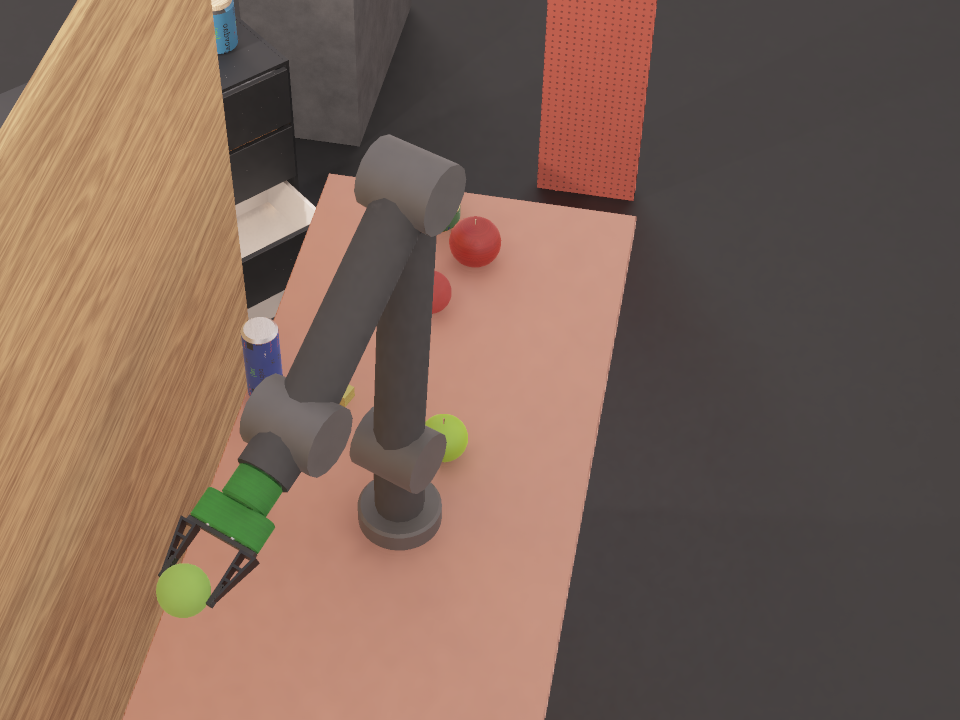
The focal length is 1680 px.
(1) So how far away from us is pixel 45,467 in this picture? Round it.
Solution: I'd estimate 2.2 m.
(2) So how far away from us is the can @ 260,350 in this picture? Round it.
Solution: I'd estimate 2.4 m.
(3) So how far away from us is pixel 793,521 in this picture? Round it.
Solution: I'd estimate 3.5 m.
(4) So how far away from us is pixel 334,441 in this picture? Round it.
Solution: I'd estimate 1.9 m.
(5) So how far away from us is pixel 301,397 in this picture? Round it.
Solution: I'd estimate 1.9 m.
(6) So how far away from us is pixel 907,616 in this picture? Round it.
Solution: I'd estimate 3.3 m.
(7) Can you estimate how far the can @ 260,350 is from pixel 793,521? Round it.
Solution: The distance is about 1.5 m.
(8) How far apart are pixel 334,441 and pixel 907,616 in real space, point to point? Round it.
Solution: It comes to 1.8 m.
